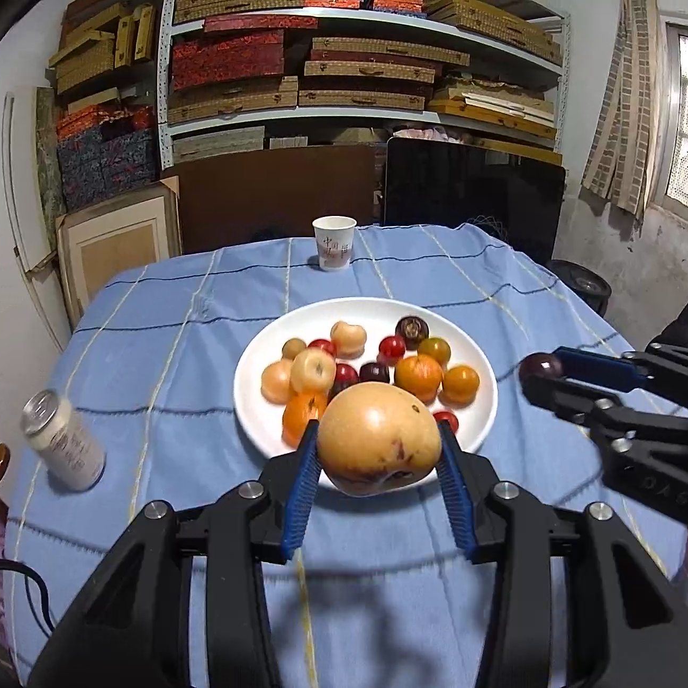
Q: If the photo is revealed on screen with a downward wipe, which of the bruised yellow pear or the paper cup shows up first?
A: the paper cup
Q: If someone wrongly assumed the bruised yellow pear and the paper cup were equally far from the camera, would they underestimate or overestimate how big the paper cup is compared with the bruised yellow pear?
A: underestimate
